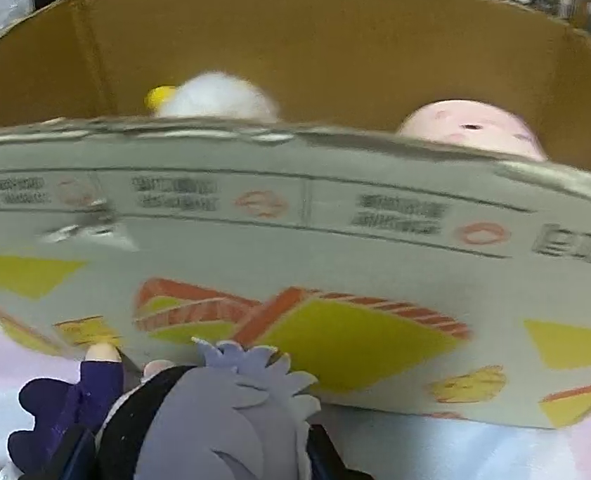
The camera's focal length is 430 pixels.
**please estimate depth for the surface at column 501, row 401**
129 millimetres

**If I'm looking through this camera, how far away is the surface at column 417, row 398?**
133 millimetres

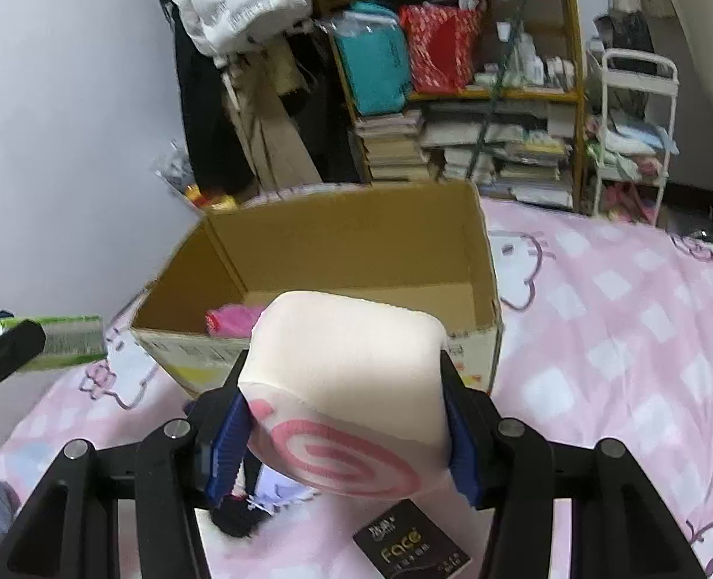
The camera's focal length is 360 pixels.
**please estimate depth for the surface at column 239, row 177**
1078 millimetres

**If I'm looking through this camera, how far away is the surface at column 607, row 131?**
648 millimetres

